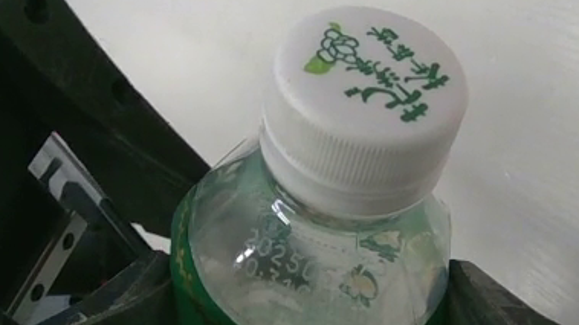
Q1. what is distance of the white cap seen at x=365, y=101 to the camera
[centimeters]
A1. 9.4 cm

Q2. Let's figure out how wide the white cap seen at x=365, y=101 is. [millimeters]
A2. 27 mm

